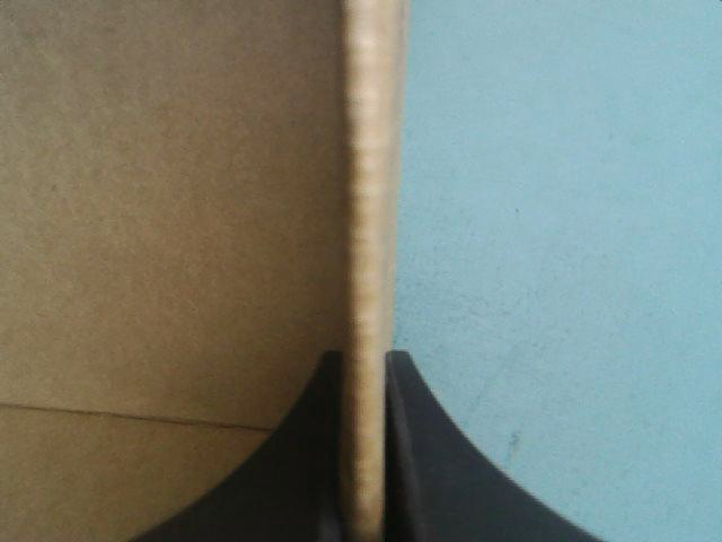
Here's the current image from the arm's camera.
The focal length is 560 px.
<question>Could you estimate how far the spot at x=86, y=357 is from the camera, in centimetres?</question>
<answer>Somewhere near 16.8 cm.</answer>
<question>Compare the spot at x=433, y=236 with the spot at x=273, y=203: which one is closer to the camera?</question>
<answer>The spot at x=273, y=203 is nearer the lens.</answer>
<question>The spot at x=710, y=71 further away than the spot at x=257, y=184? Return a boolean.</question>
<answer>True</answer>
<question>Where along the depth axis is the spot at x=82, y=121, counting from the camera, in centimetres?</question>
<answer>15.1 cm or so.</answer>
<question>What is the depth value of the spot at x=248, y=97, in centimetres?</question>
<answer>Maybe 14.6 cm.</answer>
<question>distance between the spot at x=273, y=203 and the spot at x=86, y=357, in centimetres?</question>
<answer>roughly 7.5 cm</answer>
